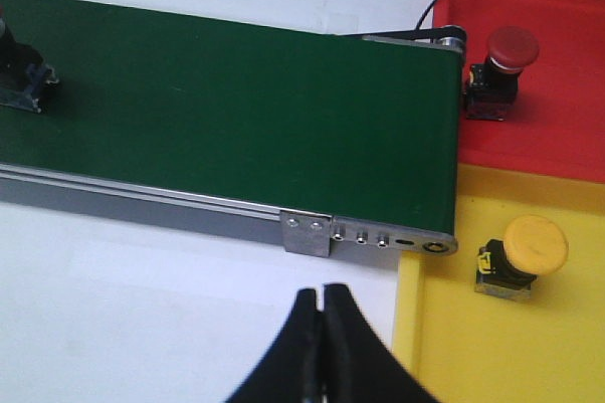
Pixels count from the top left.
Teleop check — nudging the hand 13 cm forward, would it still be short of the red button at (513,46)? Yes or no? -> Yes
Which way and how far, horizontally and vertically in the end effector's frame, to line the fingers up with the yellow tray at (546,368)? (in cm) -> 14.9 cm to the right; 15.9 cm down
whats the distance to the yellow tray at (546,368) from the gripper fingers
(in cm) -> 27.9 cm
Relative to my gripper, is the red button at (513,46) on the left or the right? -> Right
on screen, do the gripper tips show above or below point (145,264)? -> Below
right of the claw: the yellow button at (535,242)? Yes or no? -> Yes
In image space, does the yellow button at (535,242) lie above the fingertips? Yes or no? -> Yes
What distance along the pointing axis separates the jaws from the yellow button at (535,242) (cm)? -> 17.1 cm
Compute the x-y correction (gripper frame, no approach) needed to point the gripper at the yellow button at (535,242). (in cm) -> 12.5 cm to the right; 6.3 cm down
